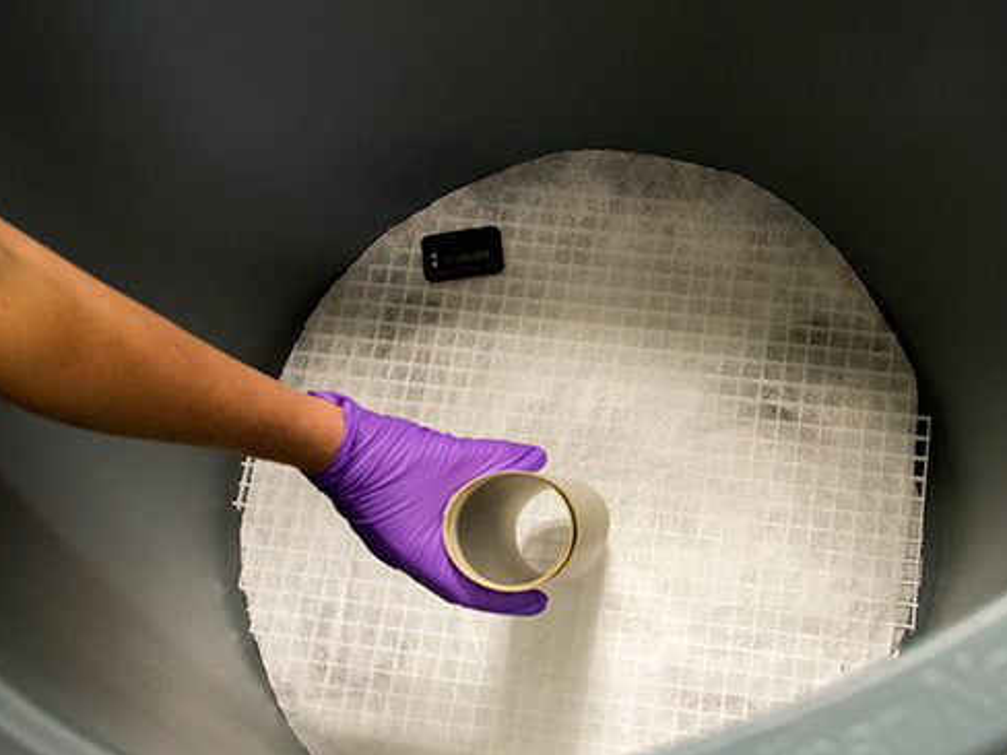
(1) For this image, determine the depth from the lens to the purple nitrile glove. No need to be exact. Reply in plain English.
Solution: About 693 mm.
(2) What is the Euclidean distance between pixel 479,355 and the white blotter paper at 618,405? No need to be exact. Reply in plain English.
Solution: They're about 100 mm apart.
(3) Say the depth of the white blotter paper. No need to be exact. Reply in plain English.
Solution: Roughly 754 mm from the viewpoint.
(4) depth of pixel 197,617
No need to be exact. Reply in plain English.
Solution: Depth: 693 mm.
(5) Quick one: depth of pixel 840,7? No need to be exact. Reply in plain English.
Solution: I'd estimate 643 mm.
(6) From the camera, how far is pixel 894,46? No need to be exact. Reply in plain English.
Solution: Estimated at 644 mm.
